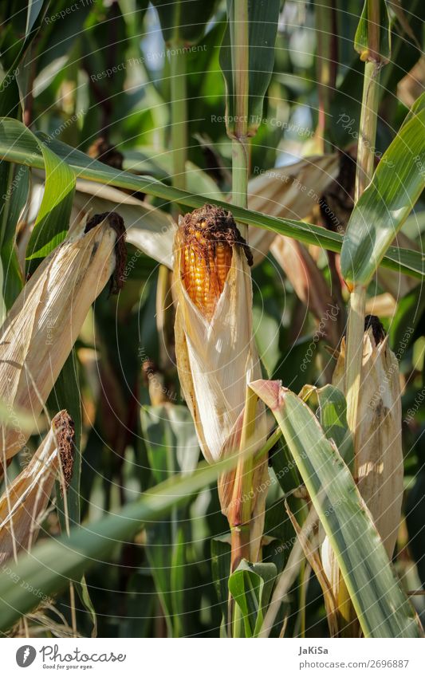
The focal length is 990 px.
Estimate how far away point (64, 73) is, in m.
0.988
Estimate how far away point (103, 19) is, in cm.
97.1
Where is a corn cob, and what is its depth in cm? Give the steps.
Pixel: (218, 346)
Edge pixels: (202, 210), (252, 559)
Apparent span = √((252 − 202)² + (559 − 210)²) = 353 px
True span ≈ 26.3 cm
Distance from the camera = focal length × true span ÷ apparent span = 990 × 26.3 ÷ 353 = 73.8 cm
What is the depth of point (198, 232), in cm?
72.6
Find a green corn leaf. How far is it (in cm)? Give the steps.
Pixel: (341, 519)
Edge pixels: (277, 383), (401, 636)
Apparent span = √((401 − 277)² + (636 − 383)²) = 282 px
True span ≈ 19.5 cm
Distance from the camera = focal length × true span ÷ apparent span = 990 × 19.5 ÷ 282 = 68.5 cm
